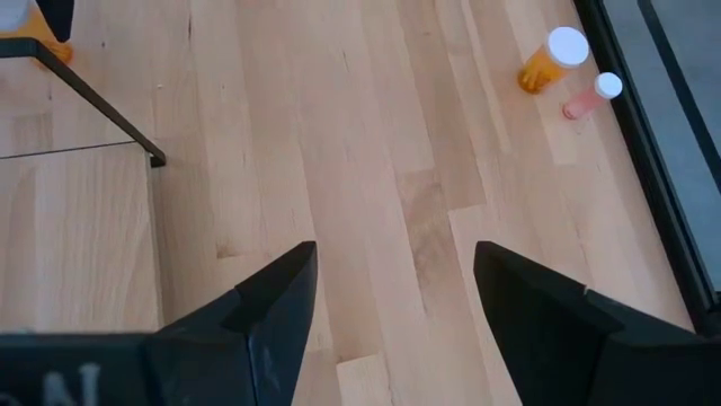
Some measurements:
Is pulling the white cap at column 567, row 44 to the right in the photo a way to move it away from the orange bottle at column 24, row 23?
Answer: Yes
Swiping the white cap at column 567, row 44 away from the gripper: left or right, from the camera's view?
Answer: Right
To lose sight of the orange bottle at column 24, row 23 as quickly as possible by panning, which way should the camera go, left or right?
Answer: Right
